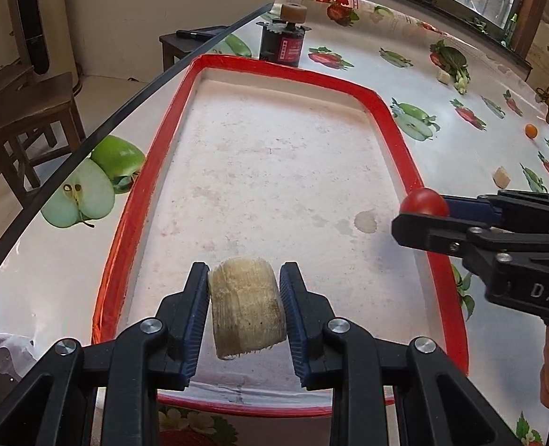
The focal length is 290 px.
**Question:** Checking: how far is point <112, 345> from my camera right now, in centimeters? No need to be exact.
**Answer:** Approx. 7 centimeters.

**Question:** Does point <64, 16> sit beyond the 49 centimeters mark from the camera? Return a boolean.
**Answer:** True

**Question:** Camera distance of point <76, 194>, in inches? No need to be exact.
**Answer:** Approx. 7 inches.

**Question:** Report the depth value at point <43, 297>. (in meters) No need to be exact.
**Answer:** Approx. 0.13 meters.

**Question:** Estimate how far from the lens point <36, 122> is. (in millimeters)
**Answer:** Approx. 658 millimeters.

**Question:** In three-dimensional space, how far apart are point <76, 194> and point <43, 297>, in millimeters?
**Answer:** Approx. 76 millimeters.

